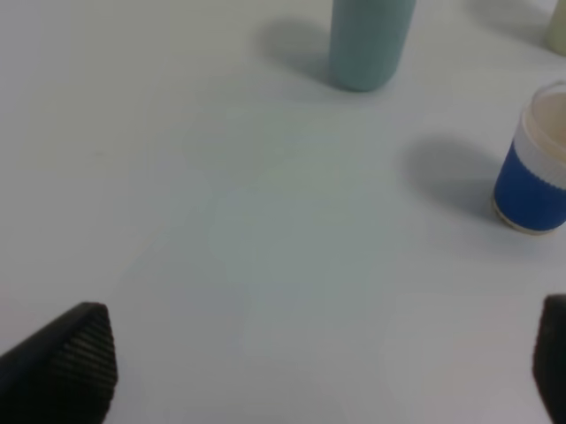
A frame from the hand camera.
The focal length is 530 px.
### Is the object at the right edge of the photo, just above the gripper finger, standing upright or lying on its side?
It is standing upright.

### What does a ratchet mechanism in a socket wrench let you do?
It lets you keep turning a fastener in one direction by swinging the handle back and forth without lifting the wrench off.

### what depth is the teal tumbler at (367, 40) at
408 mm

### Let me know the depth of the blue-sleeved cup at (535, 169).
320 mm

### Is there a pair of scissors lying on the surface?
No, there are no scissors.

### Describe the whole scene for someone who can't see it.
A pale, smooth surface fills most of the view, with a lot of empty space in the middle. A teal cylindrical object stands near the top, a blue and white cup is at the right, and part of a pale greenish object shows in the top right corner. Two dark gripper fingers poke in at the lower left and lower right.

